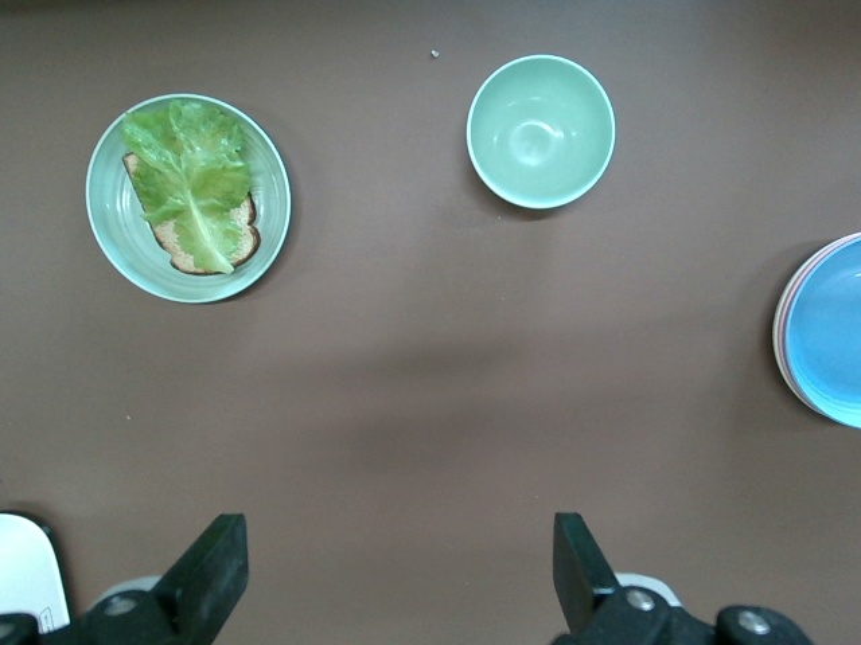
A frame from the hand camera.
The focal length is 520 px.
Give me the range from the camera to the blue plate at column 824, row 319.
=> Roughly 53.8 cm from the viewpoint.
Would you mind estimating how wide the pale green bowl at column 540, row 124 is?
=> Roughly 13.2 cm.
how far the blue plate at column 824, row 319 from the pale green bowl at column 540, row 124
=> Around 35.9 cm.
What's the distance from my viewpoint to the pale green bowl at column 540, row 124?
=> 50.0 cm, roughly.
